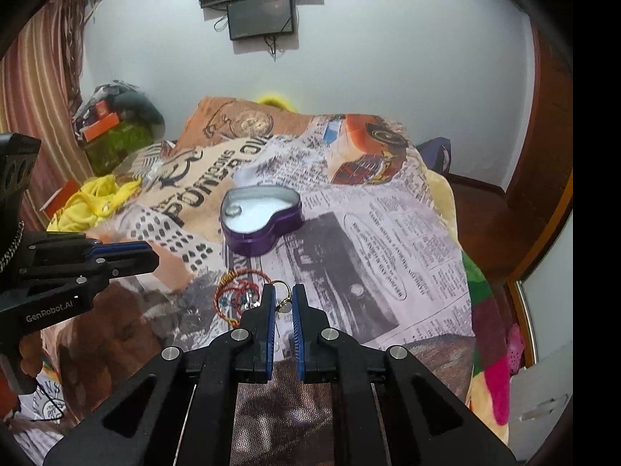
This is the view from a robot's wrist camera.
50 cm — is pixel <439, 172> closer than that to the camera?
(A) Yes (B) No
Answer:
(B) No
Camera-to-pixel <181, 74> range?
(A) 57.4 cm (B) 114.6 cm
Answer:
(B) 114.6 cm
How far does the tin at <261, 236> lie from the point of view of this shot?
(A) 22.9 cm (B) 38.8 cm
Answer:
(A) 22.9 cm
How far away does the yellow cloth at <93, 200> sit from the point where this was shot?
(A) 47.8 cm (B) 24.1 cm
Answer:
(A) 47.8 cm
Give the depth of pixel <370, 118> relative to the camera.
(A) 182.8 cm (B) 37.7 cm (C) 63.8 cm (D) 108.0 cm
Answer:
(C) 63.8 cm
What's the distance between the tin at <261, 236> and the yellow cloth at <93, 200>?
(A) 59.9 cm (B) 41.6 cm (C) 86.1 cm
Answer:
(A) 59.9 cm
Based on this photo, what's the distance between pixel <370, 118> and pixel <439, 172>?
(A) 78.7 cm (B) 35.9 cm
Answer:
(A) 78.7 cm
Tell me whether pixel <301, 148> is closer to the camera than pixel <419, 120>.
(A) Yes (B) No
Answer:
(A) Yes
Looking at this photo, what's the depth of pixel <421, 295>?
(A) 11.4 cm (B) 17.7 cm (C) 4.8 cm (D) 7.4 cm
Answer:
(B) 17.7 cm
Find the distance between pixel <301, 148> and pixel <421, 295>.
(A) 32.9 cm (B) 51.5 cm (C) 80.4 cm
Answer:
(A) 32.9 cm
